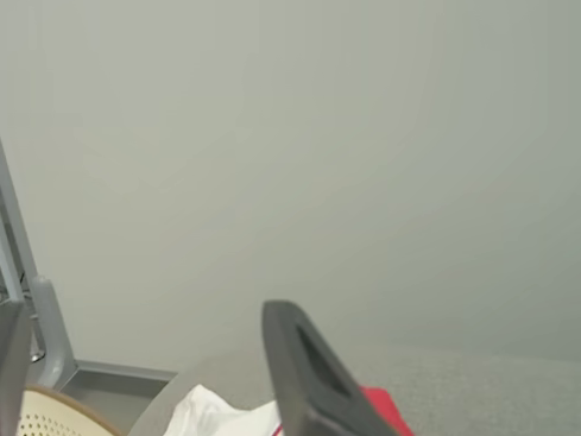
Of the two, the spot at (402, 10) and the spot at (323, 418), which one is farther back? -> The spot at (402, 10).
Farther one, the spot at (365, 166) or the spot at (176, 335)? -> The spot at (176, 335).
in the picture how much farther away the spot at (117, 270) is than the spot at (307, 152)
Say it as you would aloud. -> Twelve centimetres.
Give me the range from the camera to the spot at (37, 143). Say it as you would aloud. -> Eighty centimetres.
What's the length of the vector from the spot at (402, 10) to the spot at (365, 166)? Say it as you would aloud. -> Seventeen centimetres.
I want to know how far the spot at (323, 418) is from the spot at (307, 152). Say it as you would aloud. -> Sixty-seven centimetres.
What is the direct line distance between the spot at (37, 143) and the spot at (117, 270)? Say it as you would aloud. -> Twenty-two centimetres.
